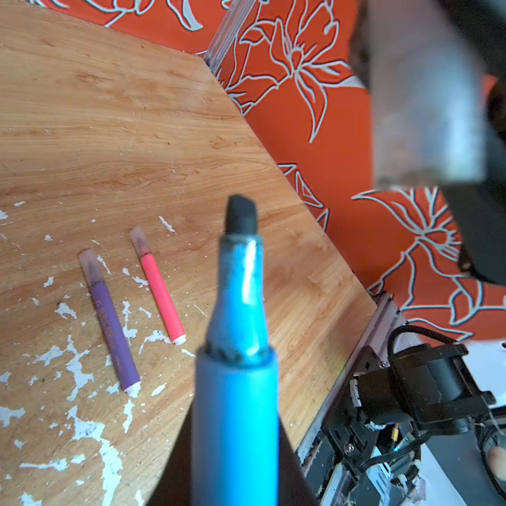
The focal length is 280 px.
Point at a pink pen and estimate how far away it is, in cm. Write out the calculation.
Pixel: (158, 291)
Edges: (134, 228), (181, 343)
Size in the image = √((181 − 134)² + (343 − 228)²) = 124 px
Physical size ≈ 13.4 cm
Distance from the camera = focal length × physical size ÷ size in the image = 280 × 13.4 ÷ 124 = 30.3 cm
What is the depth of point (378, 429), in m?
0.397
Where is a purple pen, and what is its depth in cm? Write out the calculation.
Pixel: (109, 319)
Edges: (84, 249), (134, 394)
Size in the image = √((134 − 84)² + (394 − 249)²) = 153 px
Physical size ≈ 13.6 cm
Distance from the camera = focal length × physical size ÷ size in the image = 280 × 13.6 ÷ 153 = 24.9 cm
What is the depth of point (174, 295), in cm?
32.9
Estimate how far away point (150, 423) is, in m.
0.248
